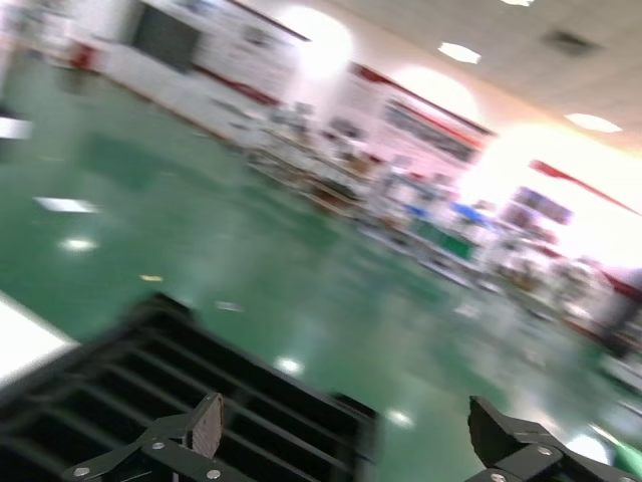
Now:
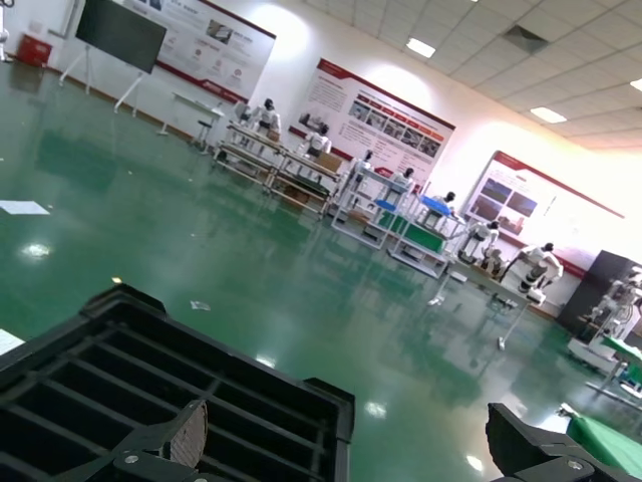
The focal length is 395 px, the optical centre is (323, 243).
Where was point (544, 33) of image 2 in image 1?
[586, 37]
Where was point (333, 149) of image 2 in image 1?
[364, 153]
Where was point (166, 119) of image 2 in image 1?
[202, 122]
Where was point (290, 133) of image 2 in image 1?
[321, 136]
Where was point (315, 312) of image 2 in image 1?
[341, 317]
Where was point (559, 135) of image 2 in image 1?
[601, 142]
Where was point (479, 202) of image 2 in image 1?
[512, 210]
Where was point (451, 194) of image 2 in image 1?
[483, 201]
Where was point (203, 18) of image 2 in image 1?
[238, 22]
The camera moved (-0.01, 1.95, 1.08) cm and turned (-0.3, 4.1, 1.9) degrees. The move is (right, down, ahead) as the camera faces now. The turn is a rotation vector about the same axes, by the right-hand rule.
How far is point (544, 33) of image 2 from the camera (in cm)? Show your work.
Match in image 1: (586, 37)
Lens distortion: small
Corrected for the turn = (586, 37) rotated by (0.3, -4.1, -1.9) degrees = (541, 35)
Shift in x = 541 - 544 = -3 px, too small to triangulate
Depth ~ 432.8 cm
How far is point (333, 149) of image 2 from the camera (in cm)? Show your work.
Match in image 1: (364, 153)
Lens distortion: small
Corrected for the turn = (364, 153) rotated by (0.3, -4.1, -1.9) degrees = (333, 150)
Shift in y = 150 - 149 = 1 px, too small to triangulate
Depth ~ 675.5 cm
